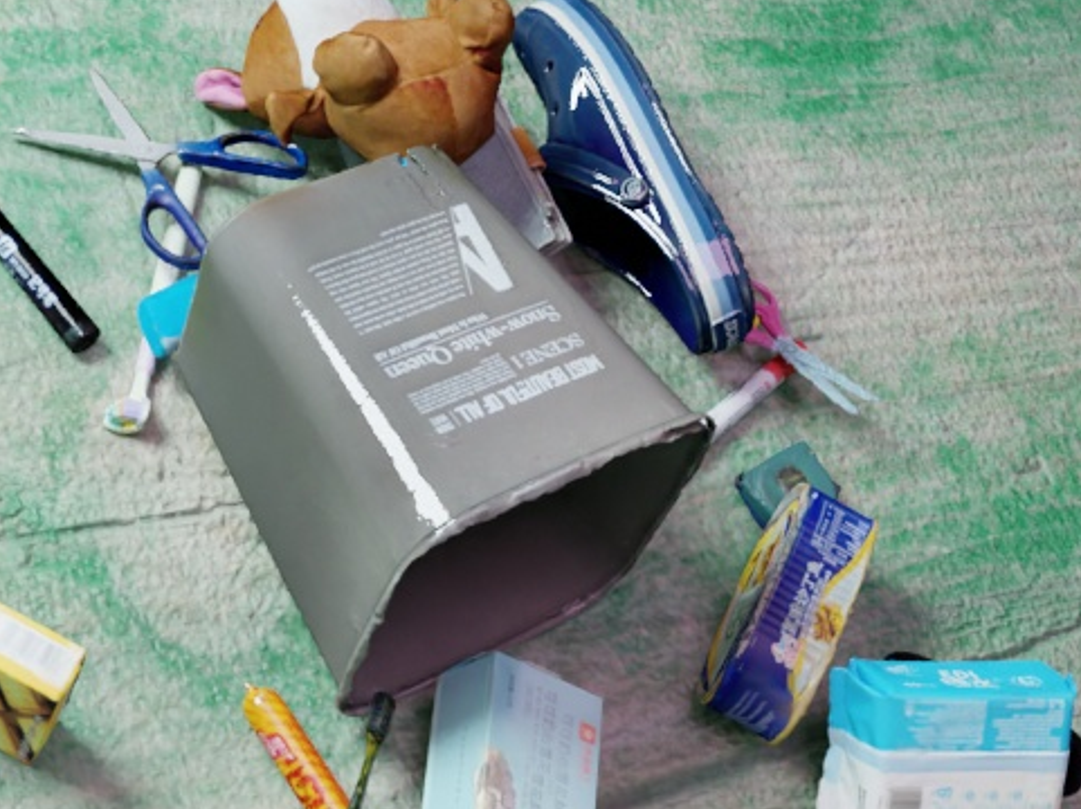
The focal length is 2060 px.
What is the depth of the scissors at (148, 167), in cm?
117.5
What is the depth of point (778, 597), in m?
1.117
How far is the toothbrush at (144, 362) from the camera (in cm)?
114.9
